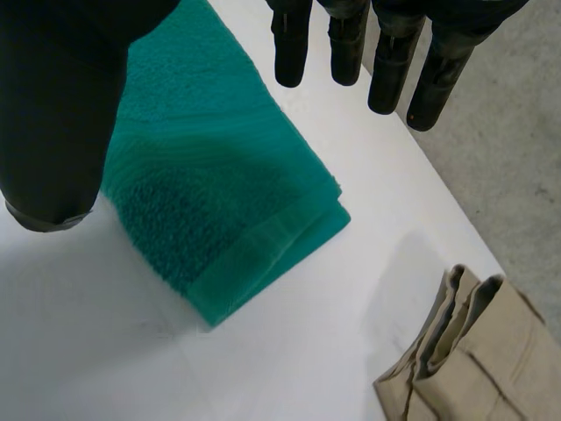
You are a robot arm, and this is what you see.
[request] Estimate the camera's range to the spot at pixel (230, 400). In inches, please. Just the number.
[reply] 6.5
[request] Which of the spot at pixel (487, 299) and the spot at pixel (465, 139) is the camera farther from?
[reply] spot at pixel (465, 139)
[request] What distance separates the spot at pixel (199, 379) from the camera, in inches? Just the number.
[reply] 6.3
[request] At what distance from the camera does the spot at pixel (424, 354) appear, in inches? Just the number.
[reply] 10.3
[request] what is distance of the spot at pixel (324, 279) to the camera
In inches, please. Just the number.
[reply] 9.9
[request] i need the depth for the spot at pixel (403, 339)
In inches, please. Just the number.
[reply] 10.9
